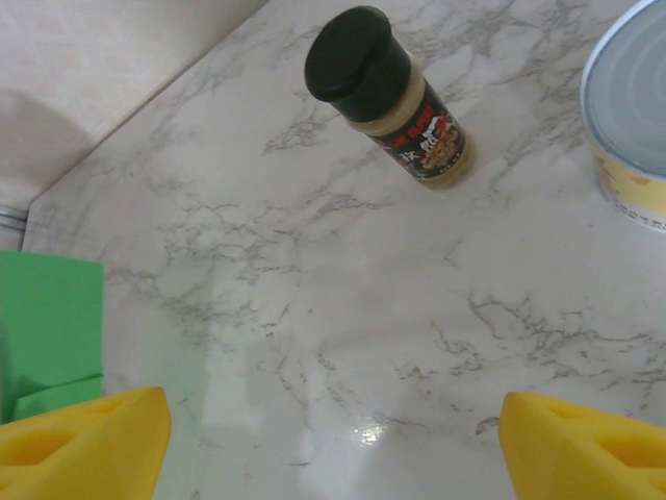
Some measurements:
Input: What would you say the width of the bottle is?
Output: About 0.037 m.
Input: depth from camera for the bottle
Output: About 0.155 m.
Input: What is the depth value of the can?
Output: About 0.138 m.
